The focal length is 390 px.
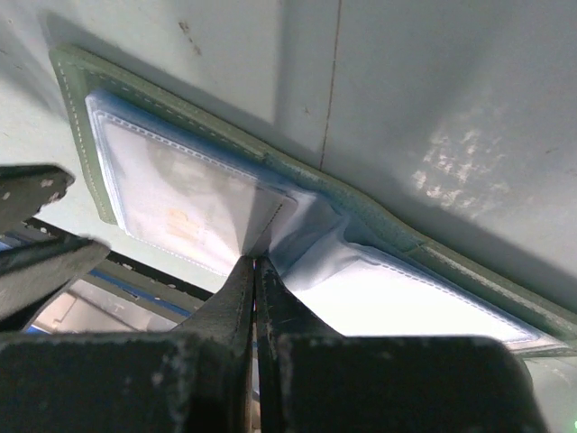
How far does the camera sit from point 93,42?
0.285 ft

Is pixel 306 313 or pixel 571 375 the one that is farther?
pixel 571 375

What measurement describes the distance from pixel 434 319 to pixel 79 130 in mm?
125

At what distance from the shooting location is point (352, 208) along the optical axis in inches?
3.86

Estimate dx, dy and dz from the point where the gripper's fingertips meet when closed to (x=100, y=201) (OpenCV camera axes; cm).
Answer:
(-6.9, -2.4, 1.4)

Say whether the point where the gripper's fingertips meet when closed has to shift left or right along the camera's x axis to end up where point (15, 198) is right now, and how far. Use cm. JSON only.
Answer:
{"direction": "left", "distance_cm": 7.4}

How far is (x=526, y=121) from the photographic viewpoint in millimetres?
66

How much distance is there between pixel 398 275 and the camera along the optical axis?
10.7 centimetres

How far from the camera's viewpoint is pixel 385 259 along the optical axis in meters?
0.105

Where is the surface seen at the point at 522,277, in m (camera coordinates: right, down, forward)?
(0.059, 0.015, 0.102)

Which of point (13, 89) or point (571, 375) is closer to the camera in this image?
point (13, 89)

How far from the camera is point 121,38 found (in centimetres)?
8.3

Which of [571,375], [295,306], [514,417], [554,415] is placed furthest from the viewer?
[554,415]

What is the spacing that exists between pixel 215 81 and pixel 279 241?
2.22 inches

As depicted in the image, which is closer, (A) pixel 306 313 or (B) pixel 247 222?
(A) pixel 306 313

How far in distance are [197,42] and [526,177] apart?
68mm

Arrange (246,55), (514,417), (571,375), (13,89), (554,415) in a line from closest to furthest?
(514,417) < (246,55) < (13,89) < (571,375) < (554,415)

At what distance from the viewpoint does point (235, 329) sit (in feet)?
0.257

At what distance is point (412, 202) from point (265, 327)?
4.5cm

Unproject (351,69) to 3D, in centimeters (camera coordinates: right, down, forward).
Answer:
(1.1, -2.6, 6.9)

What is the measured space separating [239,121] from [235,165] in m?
0.011

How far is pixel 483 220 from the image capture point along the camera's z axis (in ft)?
0.294

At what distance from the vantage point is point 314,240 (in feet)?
0.380

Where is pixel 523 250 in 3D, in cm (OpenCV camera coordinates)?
(5.4, 0.8, 9.3)

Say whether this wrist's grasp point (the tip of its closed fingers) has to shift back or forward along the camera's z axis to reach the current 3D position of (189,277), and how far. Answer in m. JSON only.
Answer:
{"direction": "forward", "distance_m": 0.079}

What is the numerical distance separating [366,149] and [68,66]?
75mm

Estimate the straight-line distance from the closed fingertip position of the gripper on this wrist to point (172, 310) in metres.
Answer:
0.194
